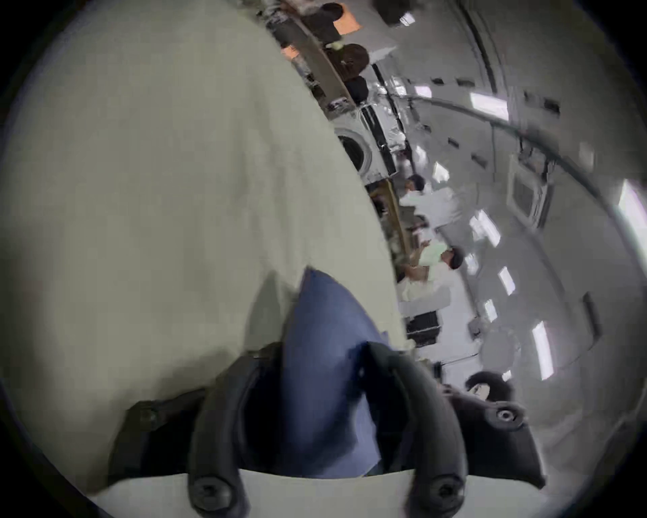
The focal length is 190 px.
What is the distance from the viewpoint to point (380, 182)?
1.458 meters

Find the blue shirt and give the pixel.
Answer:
(326,315)

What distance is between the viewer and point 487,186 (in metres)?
4.902

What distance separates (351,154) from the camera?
4.212ft

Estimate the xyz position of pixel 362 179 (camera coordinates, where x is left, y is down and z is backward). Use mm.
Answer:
(-305, -635, -1429)

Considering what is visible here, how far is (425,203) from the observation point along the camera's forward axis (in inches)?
248.35

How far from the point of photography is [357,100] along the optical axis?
40.52 inches

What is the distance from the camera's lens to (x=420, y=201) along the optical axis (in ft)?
20.965

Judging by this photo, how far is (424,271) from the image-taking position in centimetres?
161.7

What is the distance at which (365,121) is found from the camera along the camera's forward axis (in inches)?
41.88
